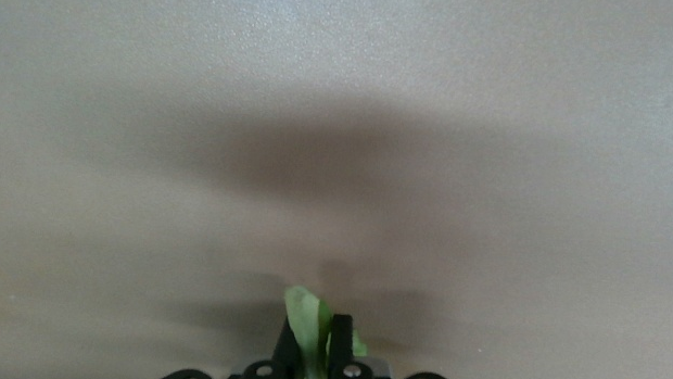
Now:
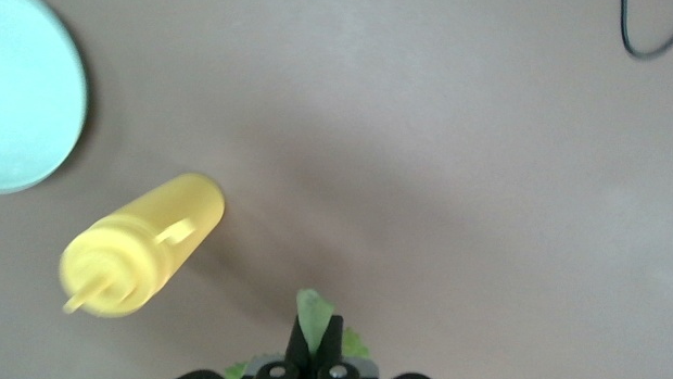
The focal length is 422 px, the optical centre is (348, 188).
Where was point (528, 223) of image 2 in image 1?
[672, 68]
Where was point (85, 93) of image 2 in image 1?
out of view
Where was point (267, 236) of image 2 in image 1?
[48, 342]
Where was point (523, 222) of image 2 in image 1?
[660, 70]
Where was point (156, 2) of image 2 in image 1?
out of view
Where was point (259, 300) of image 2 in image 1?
out of view
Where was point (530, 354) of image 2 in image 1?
out of view
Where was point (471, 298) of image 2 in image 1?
[587, 304]
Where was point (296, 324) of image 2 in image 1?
on the gripper
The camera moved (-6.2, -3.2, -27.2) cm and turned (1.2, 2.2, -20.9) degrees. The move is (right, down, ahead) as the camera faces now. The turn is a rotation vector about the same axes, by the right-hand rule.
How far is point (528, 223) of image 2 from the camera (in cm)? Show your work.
Match in image 1: (672, 68)
Lens distortion: small
Without the rotation = (672, 68) rotated by (-1.2, -2.2, 20.9) degrees = (665, 197)
Shift in x = 665 - 528 = 137 px
Pixels from centre = 665 - 348 = 317 px
Depth = (focal length * move right - pixels from centre * move ahead) / shift = (422 * (-6.2) - 317 * (-27.2)) / 137 = (-2616.4 - (-8622.4)) / 137 = 6006 / 137 = 43.8 cm
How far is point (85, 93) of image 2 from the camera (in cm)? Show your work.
Match in image 1: out of view, so can't triangulate
Estimated depth: about 39.0 cm
